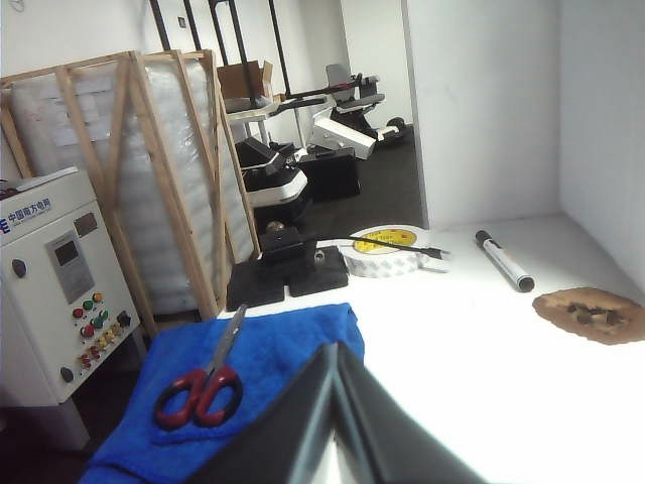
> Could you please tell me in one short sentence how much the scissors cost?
I can't tell the price of the scissors from the photo.
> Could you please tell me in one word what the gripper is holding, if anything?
Nothing
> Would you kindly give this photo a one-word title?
Workspace
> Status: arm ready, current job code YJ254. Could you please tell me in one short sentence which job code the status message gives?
The current job code is YJ254.
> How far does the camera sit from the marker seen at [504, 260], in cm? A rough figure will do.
About 52 centimeters
